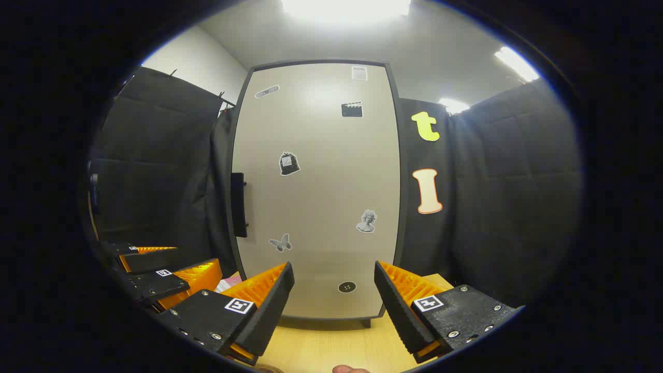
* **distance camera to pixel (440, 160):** 85.2 cm.
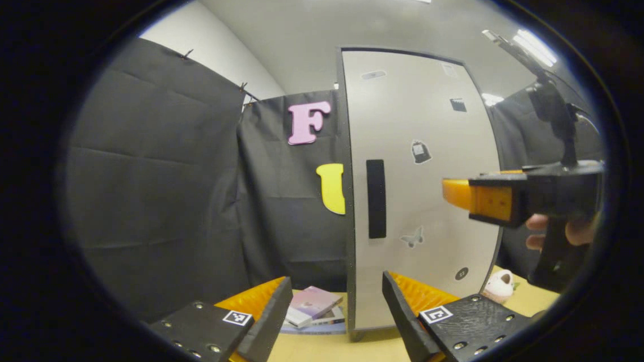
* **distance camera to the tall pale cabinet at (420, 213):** 30.0 cm.
